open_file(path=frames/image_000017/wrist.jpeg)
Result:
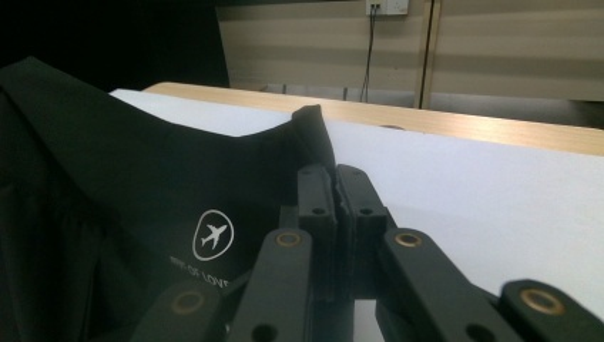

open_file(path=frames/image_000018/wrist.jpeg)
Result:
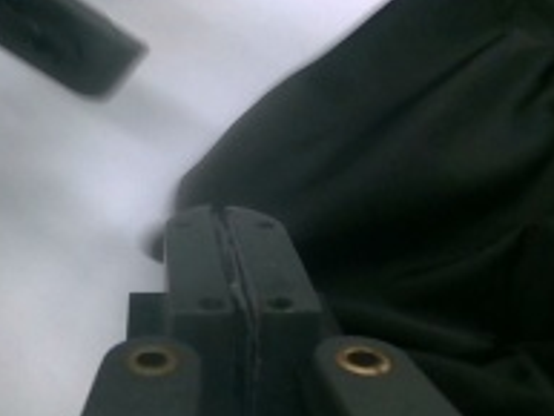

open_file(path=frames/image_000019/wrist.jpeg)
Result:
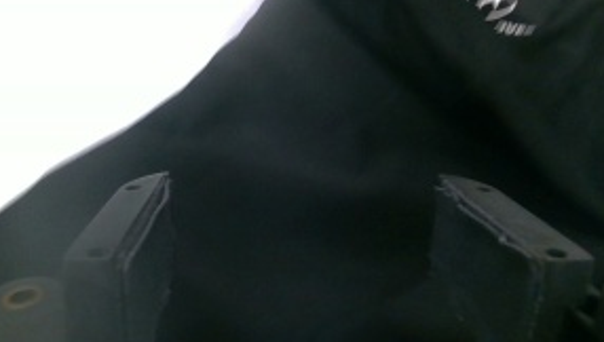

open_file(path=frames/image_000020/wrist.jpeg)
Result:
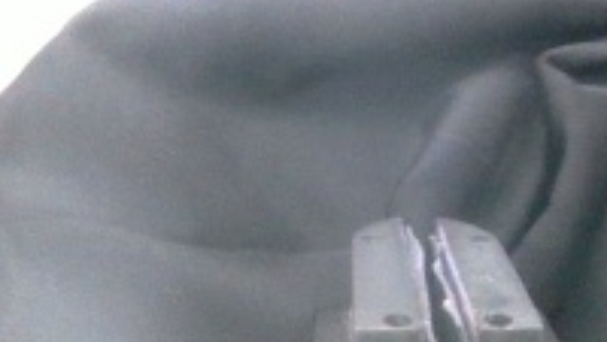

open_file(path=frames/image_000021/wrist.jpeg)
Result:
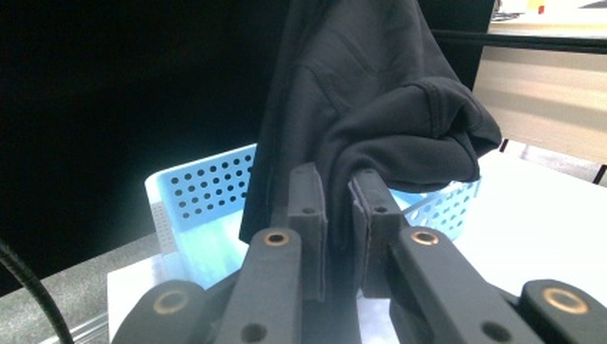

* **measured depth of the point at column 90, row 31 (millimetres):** 742
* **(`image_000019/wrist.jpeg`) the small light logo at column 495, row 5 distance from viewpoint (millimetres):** 239
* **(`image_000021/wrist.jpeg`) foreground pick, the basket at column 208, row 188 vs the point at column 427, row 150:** point at column 427, row 150
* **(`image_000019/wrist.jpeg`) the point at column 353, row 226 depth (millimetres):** 155
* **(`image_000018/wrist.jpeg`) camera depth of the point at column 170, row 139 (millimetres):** 249
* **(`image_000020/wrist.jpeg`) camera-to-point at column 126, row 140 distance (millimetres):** 182
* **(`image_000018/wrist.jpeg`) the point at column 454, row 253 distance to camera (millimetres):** 211
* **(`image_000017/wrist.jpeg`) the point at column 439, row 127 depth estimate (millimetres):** 407
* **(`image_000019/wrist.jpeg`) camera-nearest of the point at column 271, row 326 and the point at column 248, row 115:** point at column 271, row 326
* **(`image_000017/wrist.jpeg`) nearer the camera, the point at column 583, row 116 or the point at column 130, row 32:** point at column 130, row 32
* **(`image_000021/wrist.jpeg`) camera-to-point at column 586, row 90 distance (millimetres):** 1132
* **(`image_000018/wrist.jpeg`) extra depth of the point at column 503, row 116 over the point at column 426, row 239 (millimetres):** 37
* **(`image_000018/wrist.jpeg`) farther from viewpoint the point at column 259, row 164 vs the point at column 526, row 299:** point at column 259, row 164
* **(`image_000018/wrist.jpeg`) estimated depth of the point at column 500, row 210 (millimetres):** 220
